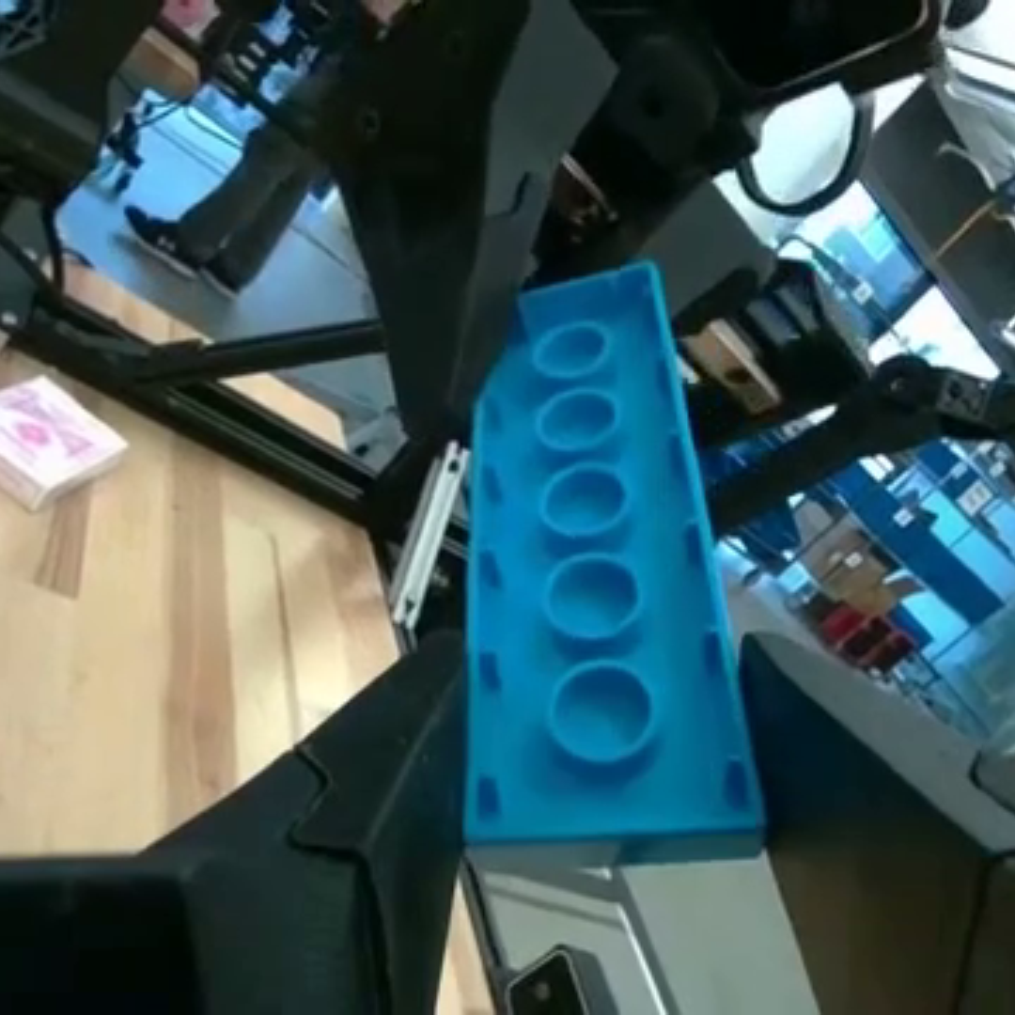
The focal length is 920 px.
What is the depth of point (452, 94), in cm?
16.5
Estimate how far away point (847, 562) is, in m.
4.866
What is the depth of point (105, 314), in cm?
67.1
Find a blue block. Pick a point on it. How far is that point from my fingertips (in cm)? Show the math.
Where the fingertips would meet: at (620, 675), depth ≈ 11.0 cm
Blue block: at (607, 737), depth ≈ 10.6 cm
Forward = object depth - fingertip depth = 10.6 - 11.0 = -0.4 cm
Right of the fingertips ≈ -0.2 cm
Down from the fingertips ≈ 0.6 cm
Total distance = √(forward² + right² + down²) = √((-0.4)² + (-0.2)² + 0.6²) = 0.7 cm
